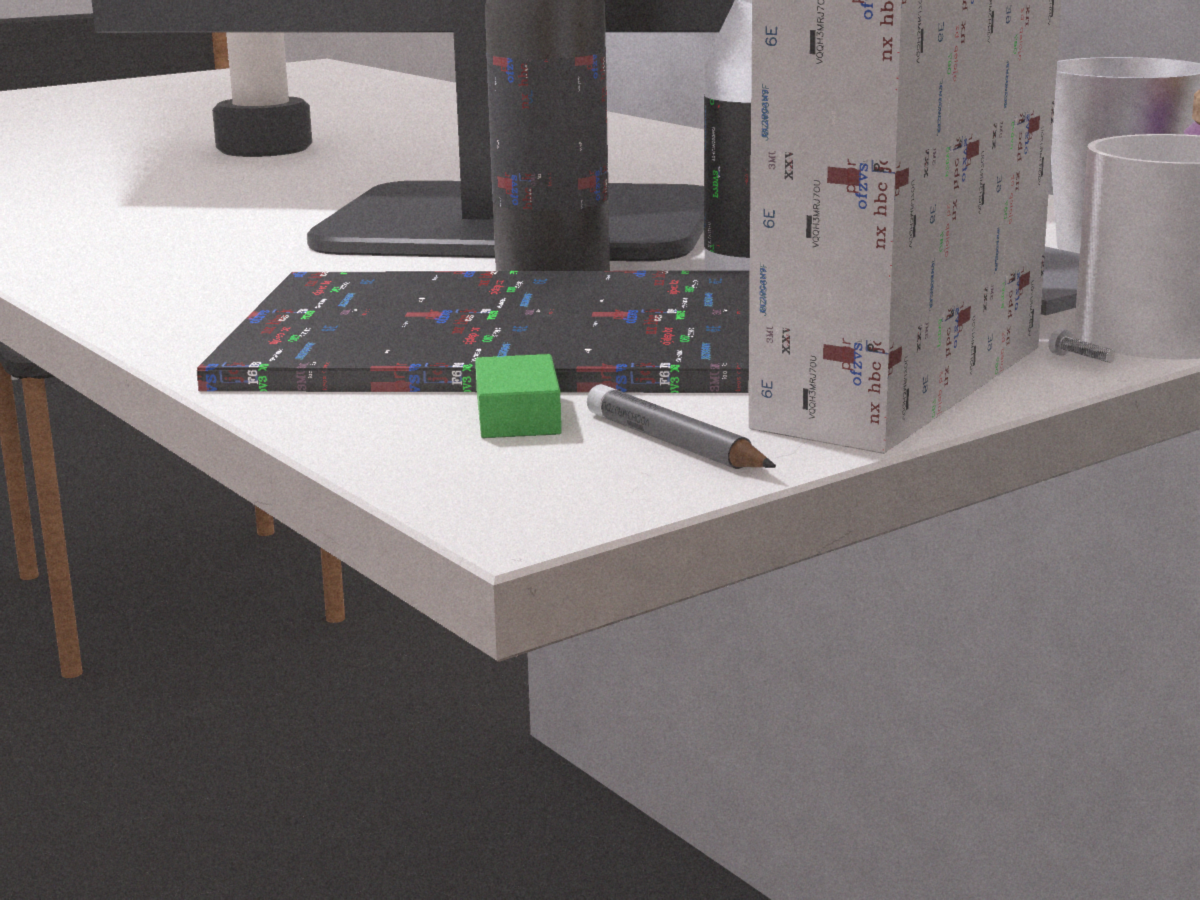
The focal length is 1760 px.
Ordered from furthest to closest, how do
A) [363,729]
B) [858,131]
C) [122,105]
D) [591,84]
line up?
[363,729]
[122,105]
[591,84]
[858,131]

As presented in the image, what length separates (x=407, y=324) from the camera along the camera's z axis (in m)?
0.798

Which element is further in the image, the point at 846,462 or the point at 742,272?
the point at 742,272

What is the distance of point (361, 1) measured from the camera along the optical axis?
1007mm

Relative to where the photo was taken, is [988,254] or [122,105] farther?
[122,105]

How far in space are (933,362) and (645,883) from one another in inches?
53.31

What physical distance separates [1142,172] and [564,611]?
0.337 metres

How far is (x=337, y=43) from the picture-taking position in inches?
152.00

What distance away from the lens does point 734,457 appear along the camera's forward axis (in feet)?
2.081

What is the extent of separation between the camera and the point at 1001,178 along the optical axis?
2.309 ft

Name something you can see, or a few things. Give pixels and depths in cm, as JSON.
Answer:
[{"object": "bolt", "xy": [1069, 344], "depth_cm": 76.0}, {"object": "block", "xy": [518, 396], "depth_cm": 67.3}]

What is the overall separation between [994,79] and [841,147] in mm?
93

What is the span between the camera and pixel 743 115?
2.833 ft

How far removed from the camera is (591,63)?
869 mm

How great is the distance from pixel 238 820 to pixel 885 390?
5.209 ft

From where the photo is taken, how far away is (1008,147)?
70.5 cm

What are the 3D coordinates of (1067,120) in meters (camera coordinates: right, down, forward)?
(0.243, -0.172, 0.916)

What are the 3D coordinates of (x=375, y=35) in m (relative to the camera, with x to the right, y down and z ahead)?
(-0.497, -0.917, 3.893)
